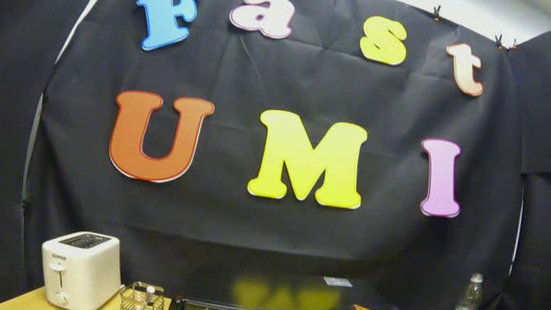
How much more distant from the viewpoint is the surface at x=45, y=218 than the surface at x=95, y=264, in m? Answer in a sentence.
The surface at x=45, y=218 is 0.234 m farther back.
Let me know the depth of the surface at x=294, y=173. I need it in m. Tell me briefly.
Looks like 0.825 m.
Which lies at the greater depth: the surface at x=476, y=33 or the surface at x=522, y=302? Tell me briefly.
The surface at x=476, y=33, by depth.
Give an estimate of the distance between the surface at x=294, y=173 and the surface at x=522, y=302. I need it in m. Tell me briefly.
Around 0.965 m, point to point.
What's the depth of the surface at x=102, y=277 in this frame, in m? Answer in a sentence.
It's 0.493 m away.
